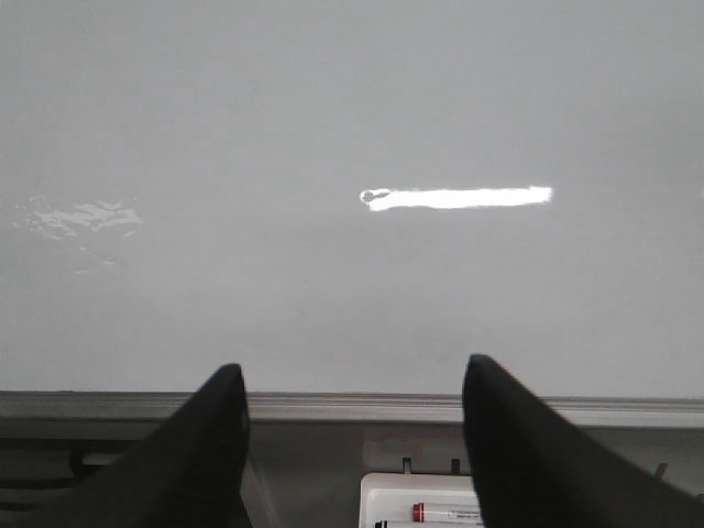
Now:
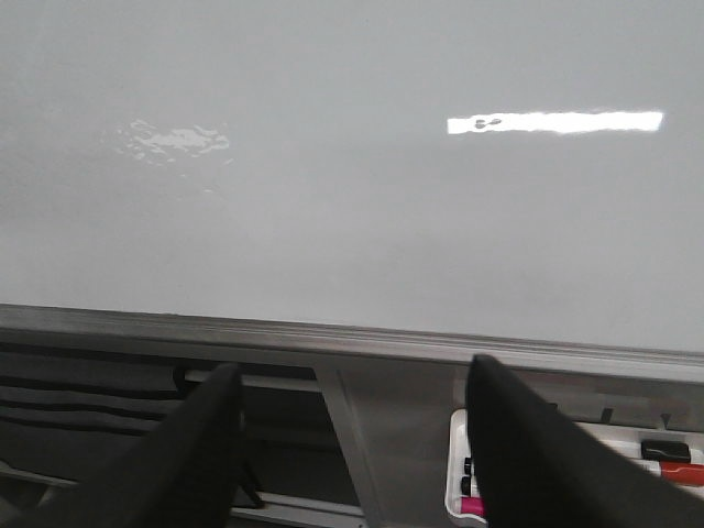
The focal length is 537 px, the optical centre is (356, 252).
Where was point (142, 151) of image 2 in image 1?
[40, 225]
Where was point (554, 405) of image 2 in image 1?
[458, 461]
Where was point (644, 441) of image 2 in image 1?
hidden
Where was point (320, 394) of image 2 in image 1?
hidden
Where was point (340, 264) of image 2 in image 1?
[244, 331]
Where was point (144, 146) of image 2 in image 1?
[42, 220]
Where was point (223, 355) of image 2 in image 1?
[123, 433]
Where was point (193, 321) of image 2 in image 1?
[90, 398]
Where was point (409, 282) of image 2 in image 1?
[312, 345]
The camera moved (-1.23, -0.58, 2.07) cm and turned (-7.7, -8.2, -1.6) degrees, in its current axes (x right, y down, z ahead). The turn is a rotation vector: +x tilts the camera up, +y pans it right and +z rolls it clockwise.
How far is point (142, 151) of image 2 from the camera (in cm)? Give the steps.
Same point in image 1: (40, 225)
Lens distortion: small
With the camera's turn undone = (40, 225) rotated by (7.7, 8.2, 1.6) degrees = (134, 149)
Shift in x = 134 - 142 = -8 px, too small to triangulate
Depth ≈ 36.9 cm
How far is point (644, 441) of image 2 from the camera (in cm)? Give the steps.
Same point in image 1: hidden, so can't triangulate
Depth ≈ 42.1 cm
